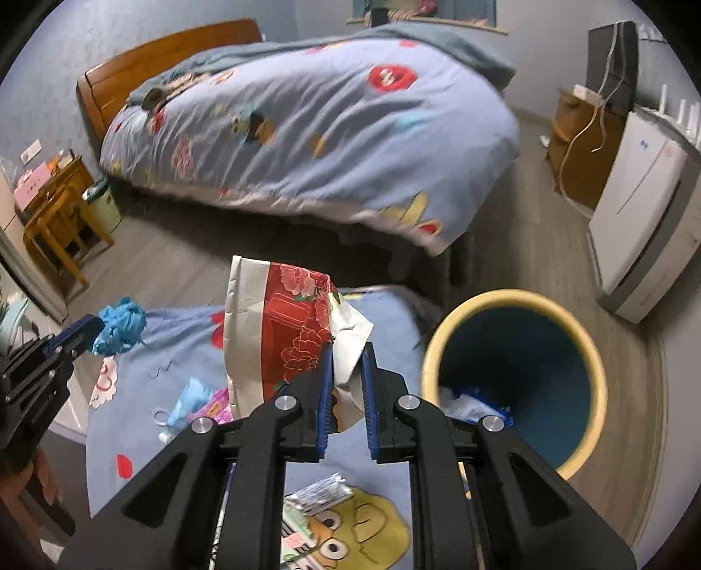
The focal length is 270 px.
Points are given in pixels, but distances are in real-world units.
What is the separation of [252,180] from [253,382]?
0.533 metres

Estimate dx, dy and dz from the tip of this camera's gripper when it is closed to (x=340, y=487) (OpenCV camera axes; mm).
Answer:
(-8, 167, 90)

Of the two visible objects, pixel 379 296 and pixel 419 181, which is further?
pixel 379 296

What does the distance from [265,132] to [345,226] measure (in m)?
0.264

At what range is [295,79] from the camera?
0.398 meters

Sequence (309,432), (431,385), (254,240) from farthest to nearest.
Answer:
(254,240) > (431,385) > (309,432)

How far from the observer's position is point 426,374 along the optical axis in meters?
0.265

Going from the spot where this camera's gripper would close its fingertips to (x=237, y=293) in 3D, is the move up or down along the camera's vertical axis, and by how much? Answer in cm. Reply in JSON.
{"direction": "up", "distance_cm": 3.4}

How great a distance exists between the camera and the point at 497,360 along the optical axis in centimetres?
39.9

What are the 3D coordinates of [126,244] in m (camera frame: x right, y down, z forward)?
(-1.055, -0.204, 0.958)

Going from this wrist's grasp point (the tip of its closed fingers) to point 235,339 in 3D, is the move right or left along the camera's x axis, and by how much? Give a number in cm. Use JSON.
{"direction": "left", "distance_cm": 5.1}

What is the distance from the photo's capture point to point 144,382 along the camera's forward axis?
0.304 meters

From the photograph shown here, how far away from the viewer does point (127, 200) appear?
1.223 meters

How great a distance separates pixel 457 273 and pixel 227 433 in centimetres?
51.5

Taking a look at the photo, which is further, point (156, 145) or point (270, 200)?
point (156, 145)

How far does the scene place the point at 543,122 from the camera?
5.734 feet

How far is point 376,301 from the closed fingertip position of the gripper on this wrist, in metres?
0.234

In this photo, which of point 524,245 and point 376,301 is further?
point 524,245

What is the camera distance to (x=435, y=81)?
29.9cm

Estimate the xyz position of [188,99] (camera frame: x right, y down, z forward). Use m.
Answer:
(-0.496, -0.586, 0.578)

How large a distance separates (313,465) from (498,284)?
643 mm

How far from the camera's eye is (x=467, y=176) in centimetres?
26.3

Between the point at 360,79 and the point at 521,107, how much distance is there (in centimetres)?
269.2

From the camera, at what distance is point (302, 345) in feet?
0.398

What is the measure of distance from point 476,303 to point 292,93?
0.482 meters

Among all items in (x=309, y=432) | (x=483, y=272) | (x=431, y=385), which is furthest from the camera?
(x=483, y=272)

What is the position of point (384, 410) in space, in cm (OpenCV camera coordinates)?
(1.2, 3.8, 7.6)
